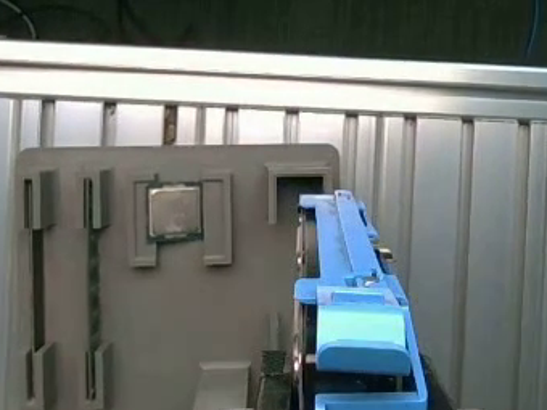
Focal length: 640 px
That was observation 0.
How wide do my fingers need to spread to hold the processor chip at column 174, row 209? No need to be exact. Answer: 3 cm
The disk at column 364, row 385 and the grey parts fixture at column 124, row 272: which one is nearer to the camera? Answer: the disk
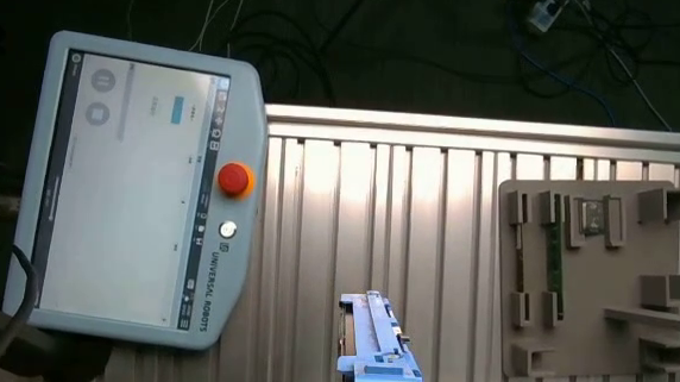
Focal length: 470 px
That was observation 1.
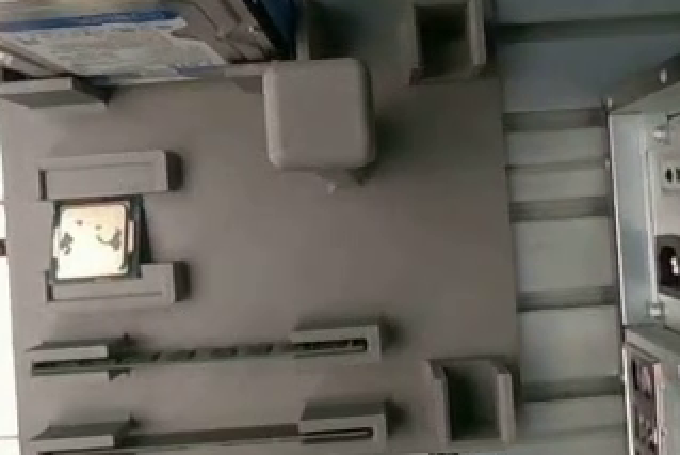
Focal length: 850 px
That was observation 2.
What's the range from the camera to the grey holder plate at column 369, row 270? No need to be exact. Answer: 37 cm
